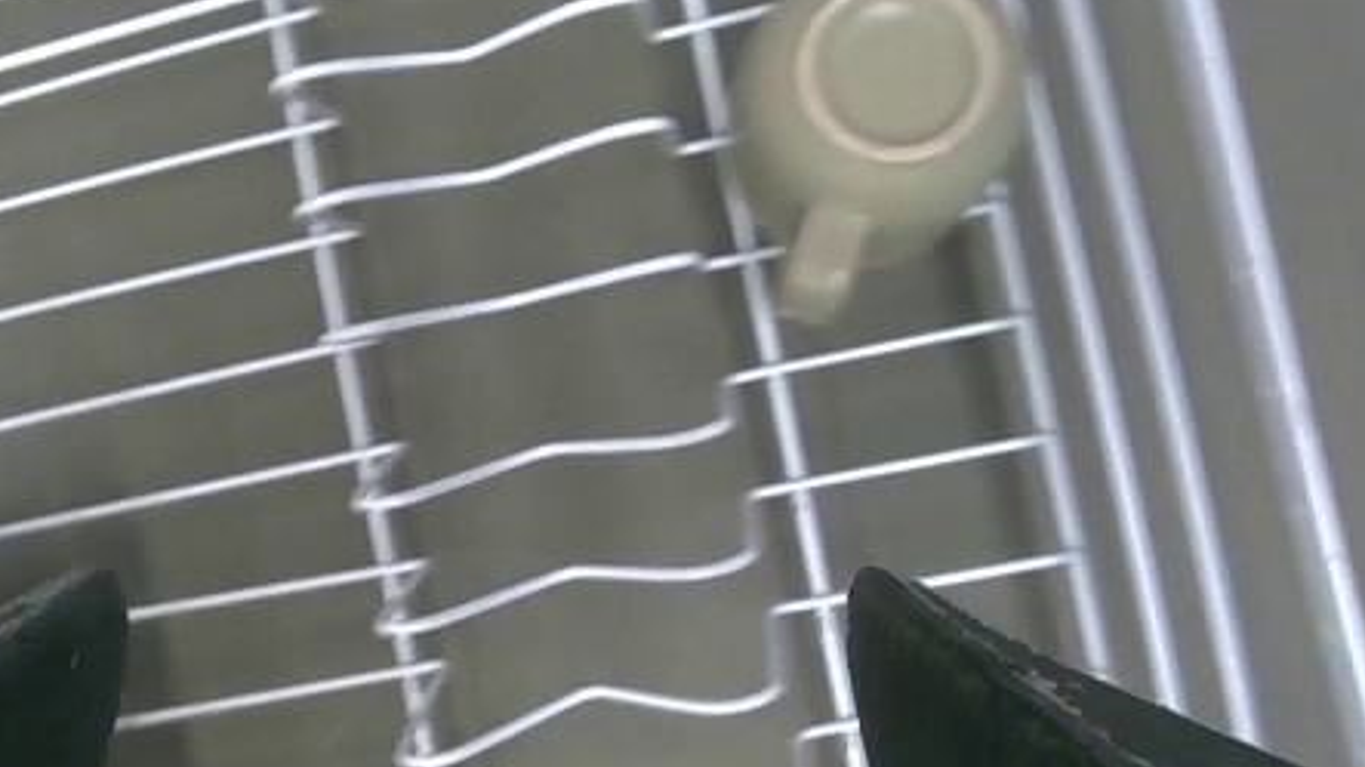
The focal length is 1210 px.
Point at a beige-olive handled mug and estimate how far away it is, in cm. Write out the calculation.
Position in the image: (879, 115)
Edge pixels: (778, 3), (945, 231)
Span in pixels = √((945 − 778)² + (231 − 3)²) = 283 px
Actual span ≈ 6.2 cm
Distance from the camera = focal length × actual span ÷ span in pixels = 1210 × 6.2 ÷ 283 = 26.5 cm
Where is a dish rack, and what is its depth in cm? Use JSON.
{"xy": [285, 254], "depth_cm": 35.1}
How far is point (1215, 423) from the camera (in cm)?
31.1
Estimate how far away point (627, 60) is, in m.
0.337
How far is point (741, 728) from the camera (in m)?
0.326
